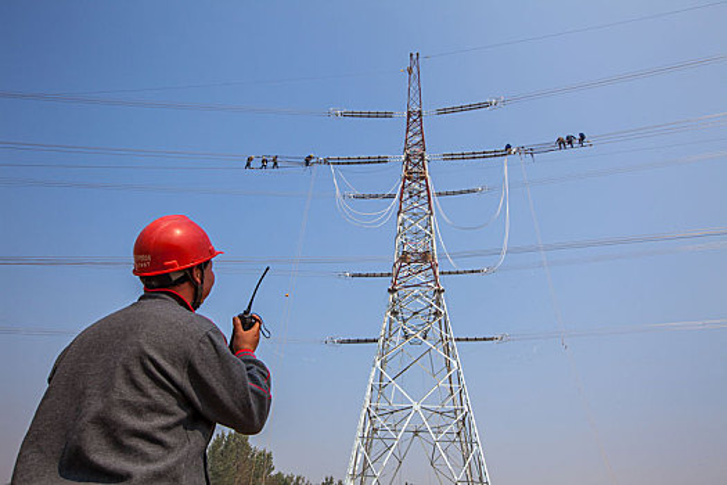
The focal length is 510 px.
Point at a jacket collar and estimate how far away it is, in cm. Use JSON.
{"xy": [168, 295], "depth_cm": 147.0}
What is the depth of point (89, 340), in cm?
130.8
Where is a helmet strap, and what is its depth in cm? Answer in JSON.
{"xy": [198, 286], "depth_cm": 157.8}
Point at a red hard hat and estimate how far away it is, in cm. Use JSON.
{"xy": [171, 247], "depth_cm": 152.0}
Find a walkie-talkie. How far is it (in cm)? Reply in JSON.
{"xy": [248, 313], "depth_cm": 171.4}
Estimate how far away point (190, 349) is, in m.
1.304
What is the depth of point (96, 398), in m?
1.213
